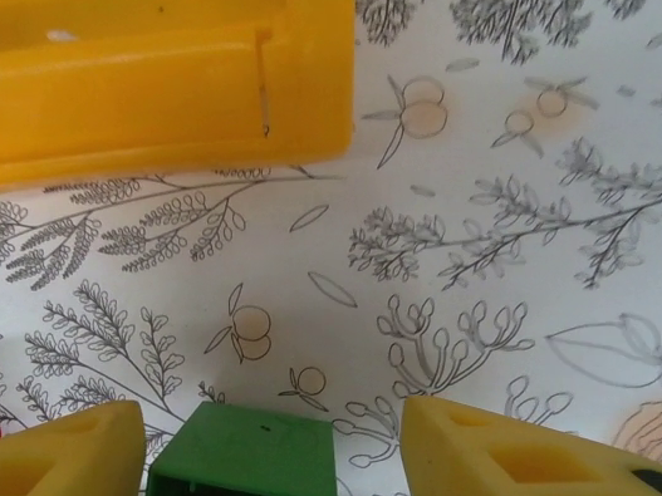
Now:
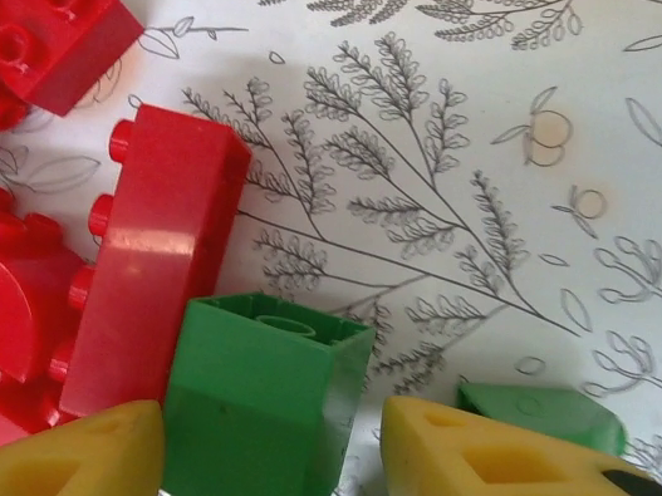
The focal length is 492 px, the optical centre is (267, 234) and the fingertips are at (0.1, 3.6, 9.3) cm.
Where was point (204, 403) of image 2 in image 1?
out of view
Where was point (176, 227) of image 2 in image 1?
out of view
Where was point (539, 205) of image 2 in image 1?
[266, 396]
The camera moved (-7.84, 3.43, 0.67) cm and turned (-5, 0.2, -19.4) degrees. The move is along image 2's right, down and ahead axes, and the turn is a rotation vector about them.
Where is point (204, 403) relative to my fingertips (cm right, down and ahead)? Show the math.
Same point in image 1: out of view, so can't triangulate
Depth ≈ 9.0 cm
Right of the camera = (x − centre x) × depth / focal length = (204 − 267) × 9.0 / 492 = -1.2 cm
Down from the camera = (y − centre y) × depth / focal length = (403 − 234) × 9.0 / 492 = 3.1 cm
Offset = (right, down, depth) − fingertips = (-1.2, 3.1, 9.0) − (0.1, 3.6, 9.3) = (-1.3, -0.5, -0.3) cm
Between the fingers? yes
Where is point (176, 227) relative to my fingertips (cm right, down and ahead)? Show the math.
Same point in image 1: out of view, so can't triangulate
Depth ≈ 9.5 cm
Right of the camera = (x − centre x) × depth / focal length = (176 − 267) × 9.5 / 492 = -1.8 cm
Down from the camera = (y − centre y) × depth / focal length = (227 − 234) × 9.5 / 492 = -0.1 cm
Offset = (right, down, depth) − fingertips = (-1.8, -0.1, 9.5) − (0.1, 3.6, 9.3) = (-1.9, -3.7, 0.2) cm
Between the fingers? no
